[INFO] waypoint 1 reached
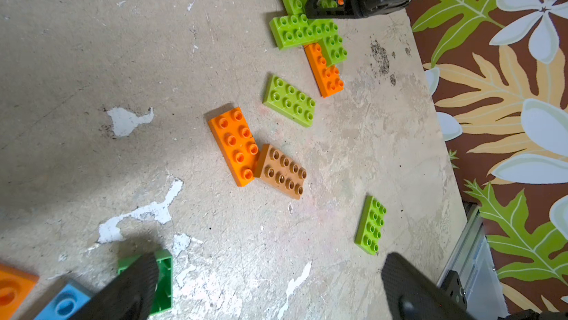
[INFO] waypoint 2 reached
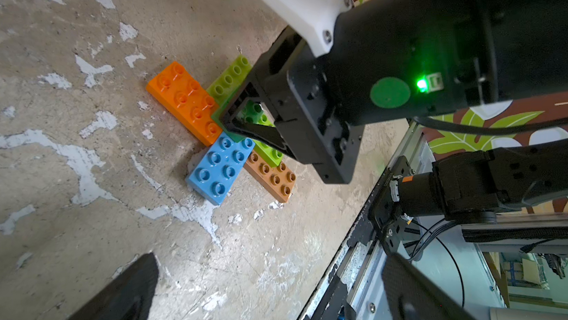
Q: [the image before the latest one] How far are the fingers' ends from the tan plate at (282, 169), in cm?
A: About 13.2 cm.
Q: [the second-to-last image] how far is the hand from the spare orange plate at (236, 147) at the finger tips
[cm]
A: My estimate: 12.7 cm.
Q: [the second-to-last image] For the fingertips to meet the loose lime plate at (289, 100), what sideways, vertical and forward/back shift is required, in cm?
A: About 1.8 cm to the right, 0.6 cm up and 17.7 cm forward.
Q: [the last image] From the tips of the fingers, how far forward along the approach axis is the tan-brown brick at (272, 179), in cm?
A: 12.4 cm in the pointing direction.
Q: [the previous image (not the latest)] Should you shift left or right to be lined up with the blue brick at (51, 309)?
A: From what I can see, left.
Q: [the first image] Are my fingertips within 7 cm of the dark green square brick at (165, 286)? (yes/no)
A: no
